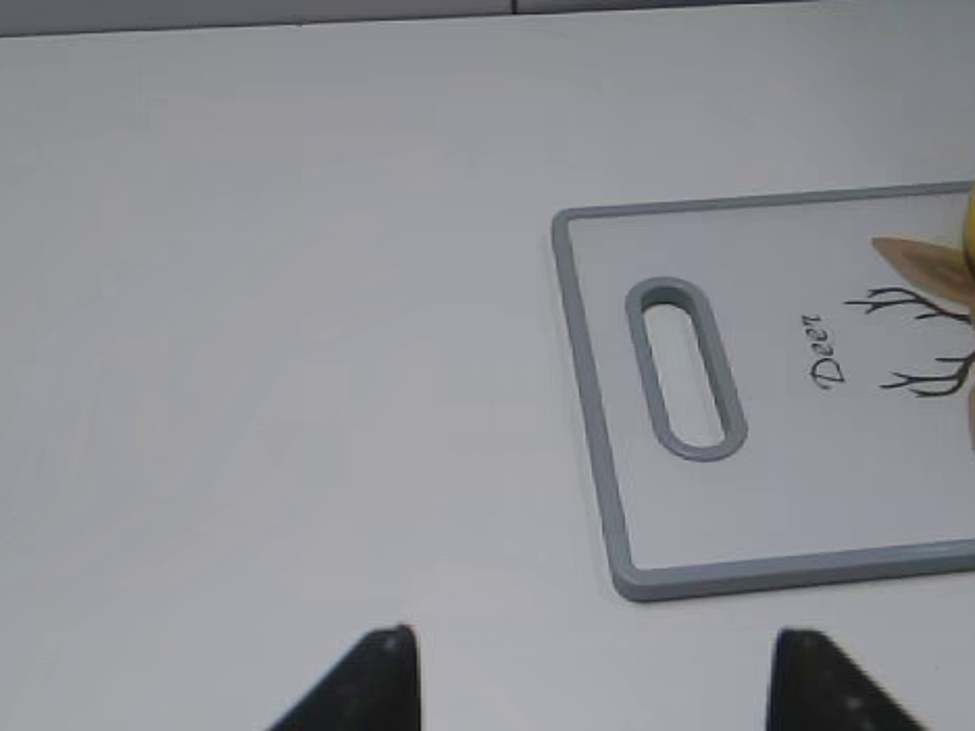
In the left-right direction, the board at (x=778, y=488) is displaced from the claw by 0.078 m right.
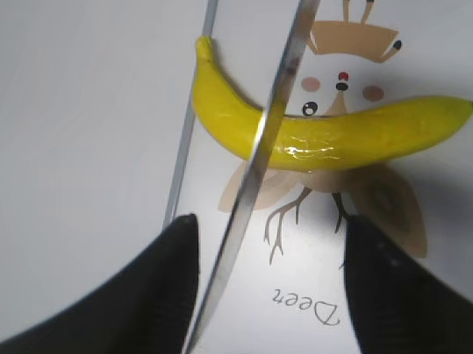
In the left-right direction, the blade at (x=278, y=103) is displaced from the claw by 0.008 m right.
